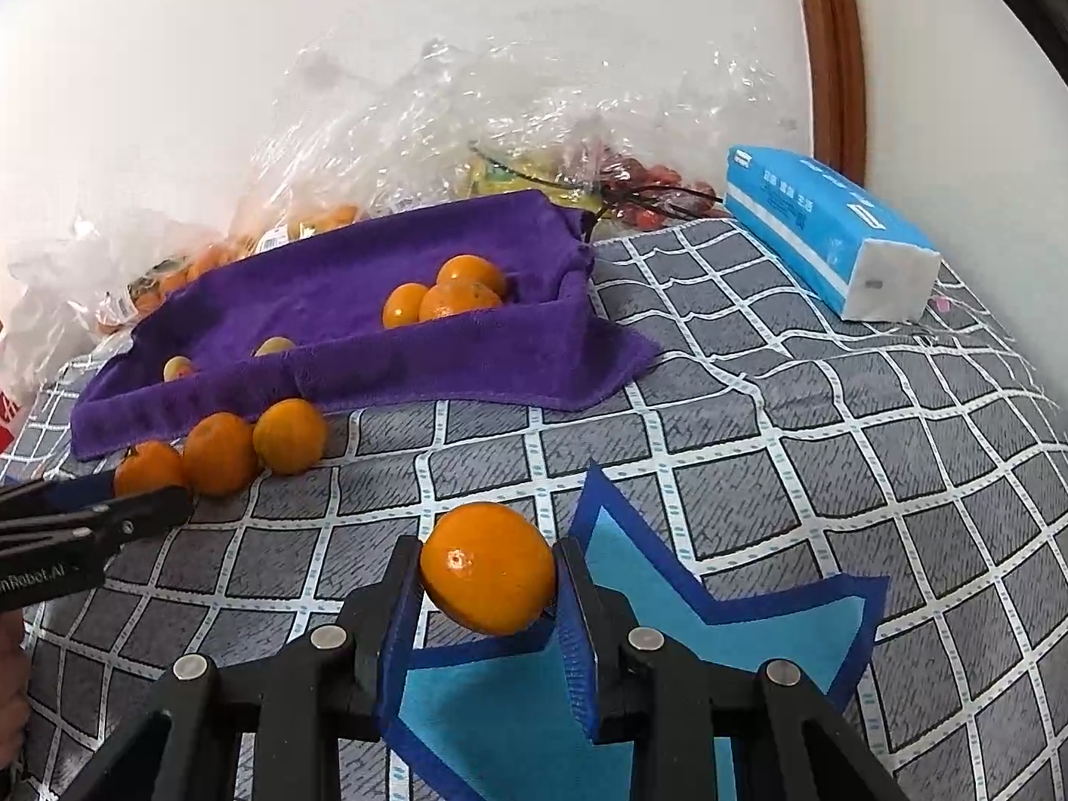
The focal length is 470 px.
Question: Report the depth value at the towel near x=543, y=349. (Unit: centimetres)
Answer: ~19.2 centimetres

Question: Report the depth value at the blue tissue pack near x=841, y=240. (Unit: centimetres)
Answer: ~18.1 centimetres

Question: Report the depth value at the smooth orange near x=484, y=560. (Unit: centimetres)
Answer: ~10.2 centimetres

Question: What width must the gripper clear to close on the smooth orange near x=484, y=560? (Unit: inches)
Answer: ~1.3 inches

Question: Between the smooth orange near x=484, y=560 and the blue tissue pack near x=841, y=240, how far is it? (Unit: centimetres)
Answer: ~24.6 centimetres

